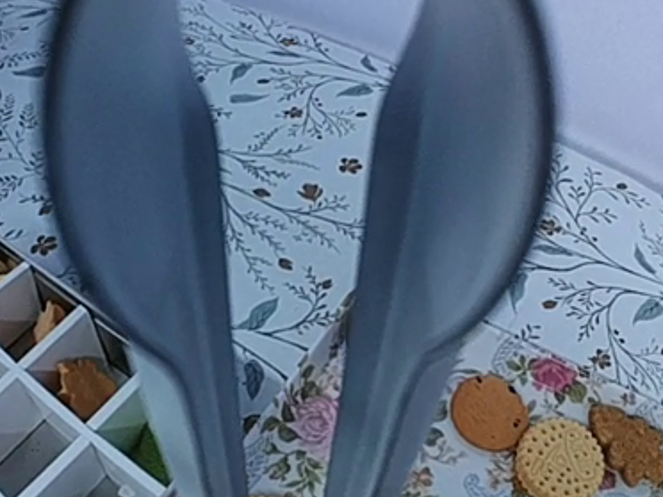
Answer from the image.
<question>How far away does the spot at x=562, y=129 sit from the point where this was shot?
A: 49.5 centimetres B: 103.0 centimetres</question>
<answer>A</answer>
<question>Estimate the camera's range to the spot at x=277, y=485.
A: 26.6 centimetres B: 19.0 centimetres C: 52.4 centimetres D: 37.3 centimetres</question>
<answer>A</answer>
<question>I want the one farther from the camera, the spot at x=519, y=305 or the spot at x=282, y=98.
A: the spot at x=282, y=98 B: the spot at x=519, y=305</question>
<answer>A</answer>
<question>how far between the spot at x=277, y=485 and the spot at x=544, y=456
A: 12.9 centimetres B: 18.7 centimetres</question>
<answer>A</answer>
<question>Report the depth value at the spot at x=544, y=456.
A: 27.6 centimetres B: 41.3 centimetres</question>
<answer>A</answer>
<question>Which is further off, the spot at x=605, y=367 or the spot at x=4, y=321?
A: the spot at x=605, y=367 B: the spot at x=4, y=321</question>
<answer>A</answer>
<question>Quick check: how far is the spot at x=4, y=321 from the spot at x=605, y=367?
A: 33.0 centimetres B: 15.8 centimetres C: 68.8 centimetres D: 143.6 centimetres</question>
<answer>A</answer>
